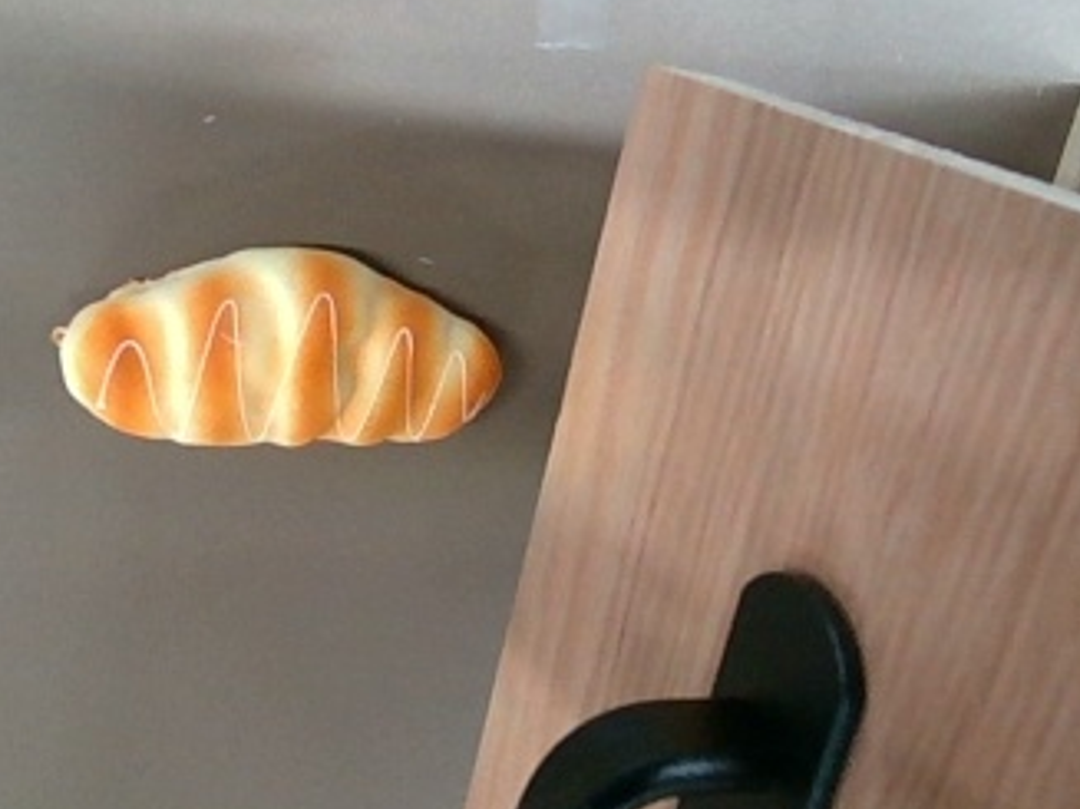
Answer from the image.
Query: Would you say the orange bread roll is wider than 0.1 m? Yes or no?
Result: no
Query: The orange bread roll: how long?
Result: 0.131 m
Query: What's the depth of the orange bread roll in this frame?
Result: 0.372 m
